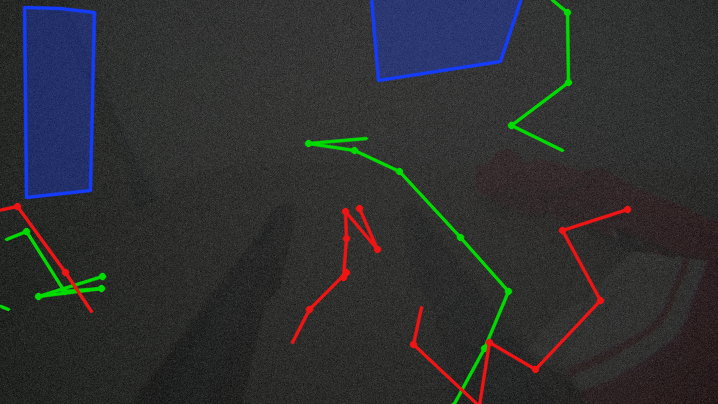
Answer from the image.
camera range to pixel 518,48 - 50.8 cm
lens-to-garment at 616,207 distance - 25.0 cm
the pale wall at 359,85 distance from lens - 58.4 cm
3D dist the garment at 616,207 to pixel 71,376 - 48.2 cm
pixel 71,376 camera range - 19.2 cm
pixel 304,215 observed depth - 33.3 cm
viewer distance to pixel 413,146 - 63.8 cm
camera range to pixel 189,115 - 67.6 cm
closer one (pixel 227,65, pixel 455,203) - pixel 455,203
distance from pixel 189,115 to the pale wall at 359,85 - 43.2 cm
